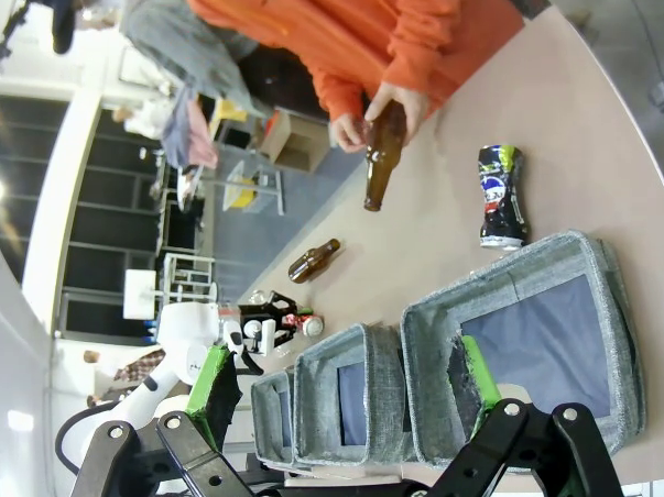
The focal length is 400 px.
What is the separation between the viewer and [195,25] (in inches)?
41.12

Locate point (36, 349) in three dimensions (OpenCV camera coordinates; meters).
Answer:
(-3.189, 1.066, 3.409)

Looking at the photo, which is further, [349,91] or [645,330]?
[349,91]

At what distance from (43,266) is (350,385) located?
517.6 cm

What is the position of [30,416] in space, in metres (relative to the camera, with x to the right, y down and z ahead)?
(-2.952, 1.618, 2.874)

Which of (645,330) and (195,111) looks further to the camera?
(195,111)

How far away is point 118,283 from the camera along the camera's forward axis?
500.7 centimetres

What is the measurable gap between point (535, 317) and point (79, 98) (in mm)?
6861

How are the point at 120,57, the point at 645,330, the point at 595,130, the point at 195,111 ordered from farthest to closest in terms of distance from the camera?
the point at 120,57 → the point at 195,111 → the point at 595,130 → the point at 645,330

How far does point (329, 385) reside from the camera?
80.5cm

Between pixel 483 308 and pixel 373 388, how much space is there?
19.2 cm

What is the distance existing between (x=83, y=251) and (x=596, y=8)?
5.985 metres

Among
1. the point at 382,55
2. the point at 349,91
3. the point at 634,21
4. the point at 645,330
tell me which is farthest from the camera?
the point at 634,21

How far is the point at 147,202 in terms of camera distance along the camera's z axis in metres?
5.689

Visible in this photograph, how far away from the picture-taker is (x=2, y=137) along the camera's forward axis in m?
4.338

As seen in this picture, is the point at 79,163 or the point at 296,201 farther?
the point at 79,163

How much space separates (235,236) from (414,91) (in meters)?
4.248

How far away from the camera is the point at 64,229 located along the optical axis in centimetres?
458.9

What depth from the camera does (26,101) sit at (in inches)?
184.70

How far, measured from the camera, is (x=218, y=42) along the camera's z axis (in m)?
1.128

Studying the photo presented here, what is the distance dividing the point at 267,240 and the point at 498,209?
3307 mm

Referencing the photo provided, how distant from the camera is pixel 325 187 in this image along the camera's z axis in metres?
2.824

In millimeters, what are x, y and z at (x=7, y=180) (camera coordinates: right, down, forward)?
(-4537, -982, 4245)
